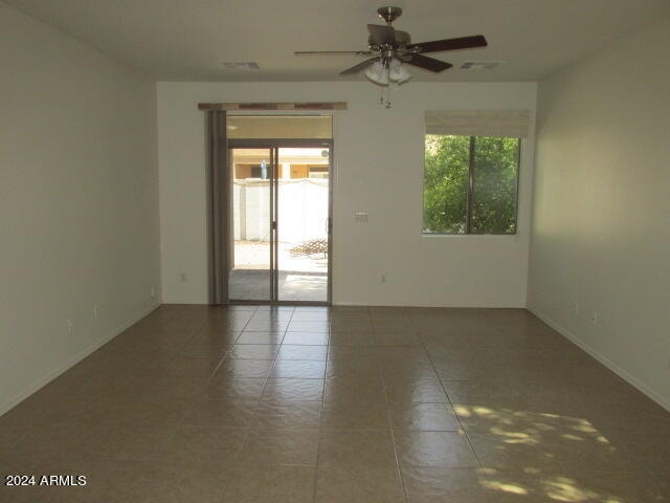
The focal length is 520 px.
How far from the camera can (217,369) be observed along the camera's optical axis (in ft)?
13.3

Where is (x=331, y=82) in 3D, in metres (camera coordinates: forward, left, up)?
(5.90, 0.04, 1.92)

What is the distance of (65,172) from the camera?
3.98 meters

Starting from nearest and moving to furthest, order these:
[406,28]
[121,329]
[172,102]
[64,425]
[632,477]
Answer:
[632,477] → [64,425] → [406,28] → [121,329] → [172,102]

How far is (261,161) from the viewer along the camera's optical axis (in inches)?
242

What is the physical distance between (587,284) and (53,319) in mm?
4366

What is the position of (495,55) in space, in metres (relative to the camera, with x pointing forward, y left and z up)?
(4.65, -1.43, 1.75)

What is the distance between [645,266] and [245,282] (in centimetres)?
428

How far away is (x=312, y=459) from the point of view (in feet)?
9.01

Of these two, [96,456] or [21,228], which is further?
[21,228]

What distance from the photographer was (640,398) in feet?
11.7

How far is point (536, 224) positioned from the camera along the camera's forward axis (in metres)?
5.85

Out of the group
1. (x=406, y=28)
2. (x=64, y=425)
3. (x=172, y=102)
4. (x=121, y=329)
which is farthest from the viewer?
(x=172, y=102)

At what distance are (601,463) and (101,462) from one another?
2.59m

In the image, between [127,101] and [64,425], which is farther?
[127,101]

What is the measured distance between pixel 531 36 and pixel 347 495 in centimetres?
357

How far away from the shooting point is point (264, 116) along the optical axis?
609cm

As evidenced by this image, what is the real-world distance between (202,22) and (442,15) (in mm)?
1717

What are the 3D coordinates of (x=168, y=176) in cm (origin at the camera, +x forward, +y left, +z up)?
(612, 196, 88)

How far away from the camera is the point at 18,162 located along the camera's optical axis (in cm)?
338

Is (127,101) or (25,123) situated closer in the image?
(25,123)

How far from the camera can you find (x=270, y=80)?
228 inches

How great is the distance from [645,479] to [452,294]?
3684 mm
